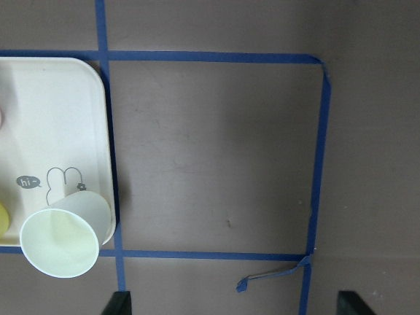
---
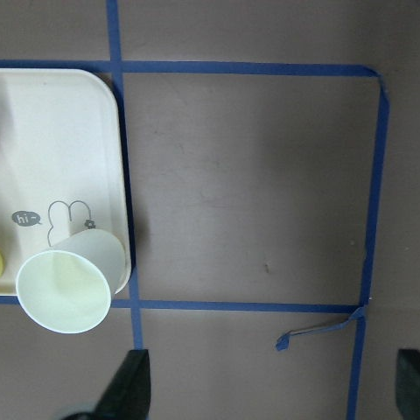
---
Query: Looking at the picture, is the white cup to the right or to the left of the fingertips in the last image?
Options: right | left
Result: left
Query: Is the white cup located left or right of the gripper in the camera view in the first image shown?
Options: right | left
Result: left
